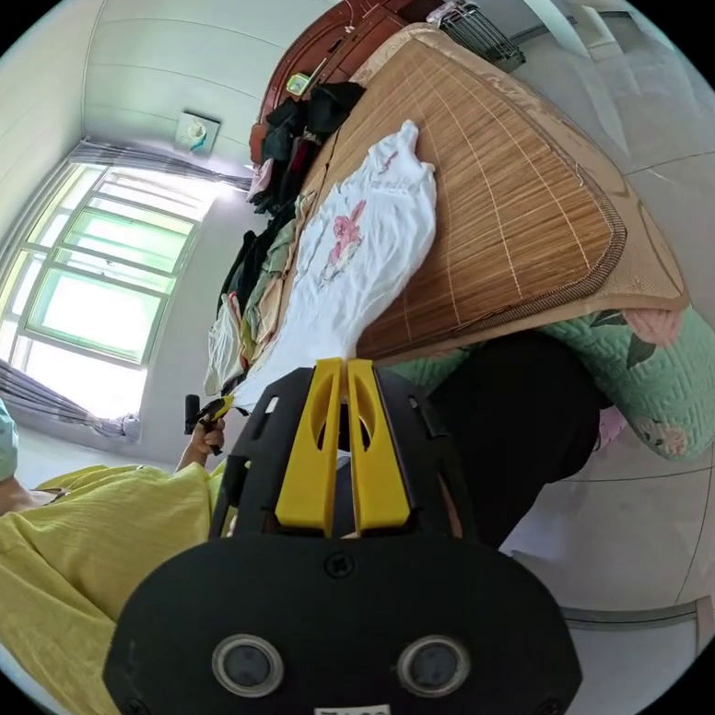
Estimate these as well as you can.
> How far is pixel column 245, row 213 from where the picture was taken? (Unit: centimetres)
236
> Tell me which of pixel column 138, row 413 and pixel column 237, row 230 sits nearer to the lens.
pixel column 138, row 413
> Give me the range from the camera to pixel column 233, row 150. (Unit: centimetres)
199
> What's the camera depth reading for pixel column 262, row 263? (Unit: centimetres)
105
